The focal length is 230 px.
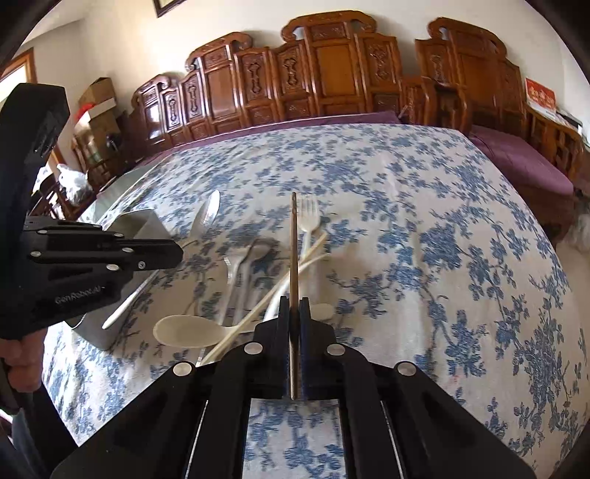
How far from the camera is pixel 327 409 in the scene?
127 mm

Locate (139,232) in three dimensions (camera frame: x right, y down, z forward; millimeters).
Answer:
(-199, -21, 245)

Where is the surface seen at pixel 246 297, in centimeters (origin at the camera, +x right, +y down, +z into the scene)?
(-4.5, 4.6, 21.1)

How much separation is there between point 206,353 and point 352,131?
1.765 ft

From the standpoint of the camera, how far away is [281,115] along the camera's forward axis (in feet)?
3.724

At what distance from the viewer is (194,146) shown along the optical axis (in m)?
1.217

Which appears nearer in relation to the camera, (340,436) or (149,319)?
(340,436)

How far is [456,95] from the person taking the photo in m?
0.467

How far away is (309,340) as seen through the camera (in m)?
0.087

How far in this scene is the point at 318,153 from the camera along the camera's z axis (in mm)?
414

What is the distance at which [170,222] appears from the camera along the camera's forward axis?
35.0 cm

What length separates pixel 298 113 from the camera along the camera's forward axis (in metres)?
1.102

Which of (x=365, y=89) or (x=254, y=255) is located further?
(x=365, y=89)

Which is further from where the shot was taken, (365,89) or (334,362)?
(365,89)

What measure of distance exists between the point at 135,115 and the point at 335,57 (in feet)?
5.533

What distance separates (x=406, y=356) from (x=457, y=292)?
7.9 centimetres

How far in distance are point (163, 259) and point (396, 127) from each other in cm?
58.6
